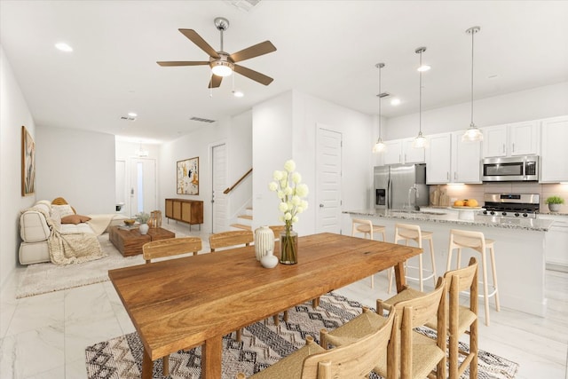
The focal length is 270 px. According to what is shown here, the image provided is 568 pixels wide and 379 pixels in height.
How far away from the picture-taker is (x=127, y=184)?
980cm

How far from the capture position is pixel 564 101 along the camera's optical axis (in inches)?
169

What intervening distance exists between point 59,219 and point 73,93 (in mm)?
2525

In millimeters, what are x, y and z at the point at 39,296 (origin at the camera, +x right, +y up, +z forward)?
(-2824, -1230, 3139)

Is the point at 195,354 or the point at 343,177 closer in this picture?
the point at 195,354

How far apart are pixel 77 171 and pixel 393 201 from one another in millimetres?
8499

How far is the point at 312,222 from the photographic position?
4836 mm

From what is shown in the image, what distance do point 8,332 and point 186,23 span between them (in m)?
3.26

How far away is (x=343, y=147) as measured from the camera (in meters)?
5.52

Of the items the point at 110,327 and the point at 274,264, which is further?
the point at 110,327

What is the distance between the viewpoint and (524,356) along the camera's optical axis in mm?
2062

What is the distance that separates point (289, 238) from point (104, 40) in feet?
10.3

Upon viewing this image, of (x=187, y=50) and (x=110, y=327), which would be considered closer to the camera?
(x=110, y=327)

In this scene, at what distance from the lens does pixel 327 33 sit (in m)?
2.90

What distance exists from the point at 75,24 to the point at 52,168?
6.42m

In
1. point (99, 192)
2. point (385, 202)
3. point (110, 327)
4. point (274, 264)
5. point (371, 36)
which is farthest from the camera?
point (99, 192)

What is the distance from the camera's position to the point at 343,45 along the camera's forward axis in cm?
316

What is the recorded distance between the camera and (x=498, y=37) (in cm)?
297

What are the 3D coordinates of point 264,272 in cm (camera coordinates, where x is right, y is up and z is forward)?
(-11, -47, 153)

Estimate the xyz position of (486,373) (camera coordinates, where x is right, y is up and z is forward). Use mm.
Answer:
(1398, -1267, 1874)

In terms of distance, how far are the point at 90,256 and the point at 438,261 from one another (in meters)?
5.45

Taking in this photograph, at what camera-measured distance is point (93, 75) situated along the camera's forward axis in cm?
400

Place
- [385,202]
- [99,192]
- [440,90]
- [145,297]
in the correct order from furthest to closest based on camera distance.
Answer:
1. [99,192]
2. [385,202]
3. [440,90]
4. [145,297]
